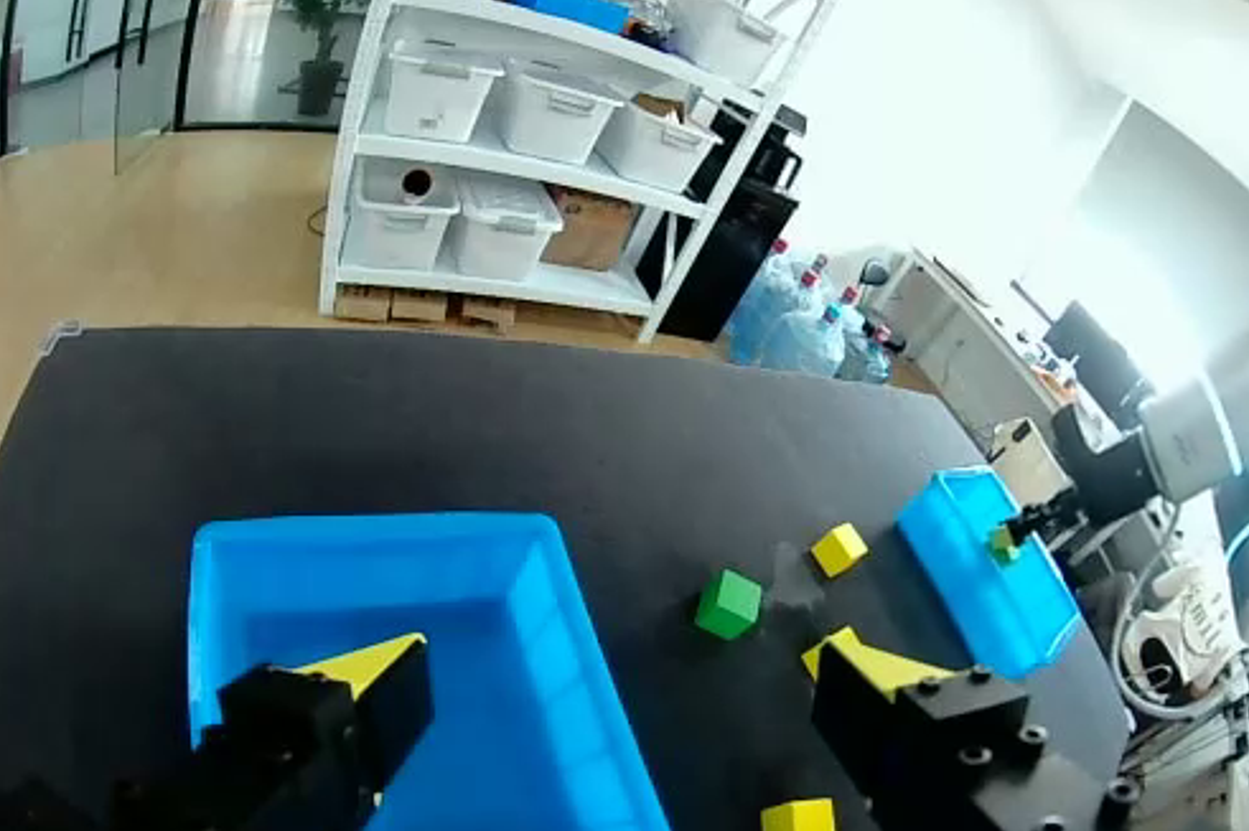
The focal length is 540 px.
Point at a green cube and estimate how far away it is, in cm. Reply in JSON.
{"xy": [731, 603], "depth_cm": 31.7}
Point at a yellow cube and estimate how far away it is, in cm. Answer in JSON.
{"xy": [805, 822], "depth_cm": 22.9}
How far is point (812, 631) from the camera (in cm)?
36.6
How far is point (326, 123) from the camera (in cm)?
217.4
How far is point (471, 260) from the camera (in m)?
1.45
